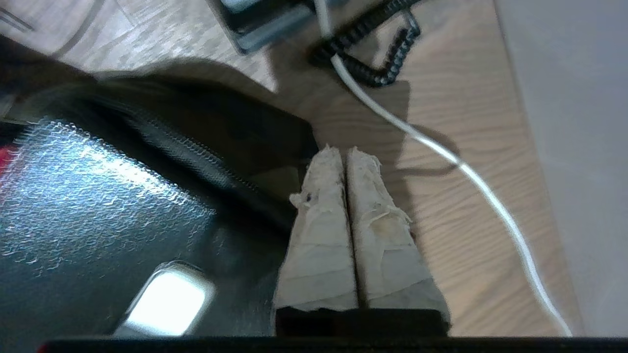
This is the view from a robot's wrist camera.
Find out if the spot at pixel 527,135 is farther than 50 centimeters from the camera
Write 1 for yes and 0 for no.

0

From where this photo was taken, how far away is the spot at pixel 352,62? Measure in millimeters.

277 millimeters

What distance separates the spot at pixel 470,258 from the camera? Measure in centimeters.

37.9 centimeters

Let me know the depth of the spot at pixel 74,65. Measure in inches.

9.7 inches

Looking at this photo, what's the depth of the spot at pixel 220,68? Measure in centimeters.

26.8 centimeters

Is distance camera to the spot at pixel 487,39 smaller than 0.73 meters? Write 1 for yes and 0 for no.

1

